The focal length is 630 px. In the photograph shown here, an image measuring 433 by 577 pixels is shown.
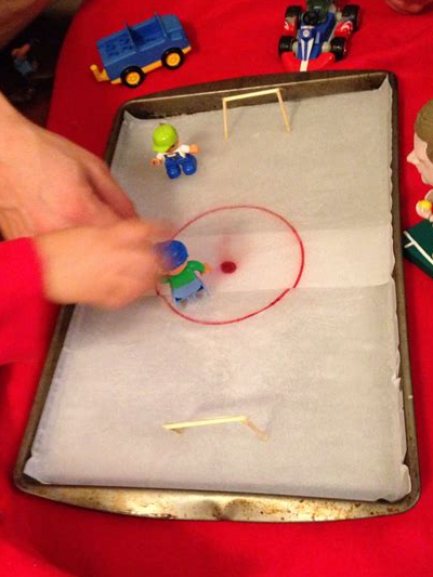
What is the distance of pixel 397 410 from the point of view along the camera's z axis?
571 mm

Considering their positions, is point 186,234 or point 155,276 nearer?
point 155,276

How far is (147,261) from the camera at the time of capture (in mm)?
508

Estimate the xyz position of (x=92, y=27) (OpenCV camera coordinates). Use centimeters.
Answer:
(-20, -41, 100)

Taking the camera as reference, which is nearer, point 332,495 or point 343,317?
point 332,495

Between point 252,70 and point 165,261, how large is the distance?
0.39 m

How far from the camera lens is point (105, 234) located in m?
0.49

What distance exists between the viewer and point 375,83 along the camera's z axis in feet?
2.67

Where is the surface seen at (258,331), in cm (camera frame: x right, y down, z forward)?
(4, 5, 66)

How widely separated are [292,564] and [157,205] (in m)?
0.45

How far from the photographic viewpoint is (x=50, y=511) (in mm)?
586

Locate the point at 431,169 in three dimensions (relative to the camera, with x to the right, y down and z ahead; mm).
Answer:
(185, -103, 552)

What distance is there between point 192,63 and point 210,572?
2.23 ft

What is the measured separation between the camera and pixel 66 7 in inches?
53.8

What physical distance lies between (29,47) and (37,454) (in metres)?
0.94

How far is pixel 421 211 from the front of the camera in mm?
613

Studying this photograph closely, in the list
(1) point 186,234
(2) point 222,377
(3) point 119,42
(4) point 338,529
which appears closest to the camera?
(4) point 338,529

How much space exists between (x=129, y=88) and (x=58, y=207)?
42 centimetres

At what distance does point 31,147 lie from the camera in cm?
57

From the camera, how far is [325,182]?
76 cm

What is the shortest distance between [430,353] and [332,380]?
98mm

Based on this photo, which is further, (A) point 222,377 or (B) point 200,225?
(B) point 200,225

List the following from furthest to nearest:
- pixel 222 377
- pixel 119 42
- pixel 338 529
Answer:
pixel 119 42
pixel 222 377
pixel 338 529
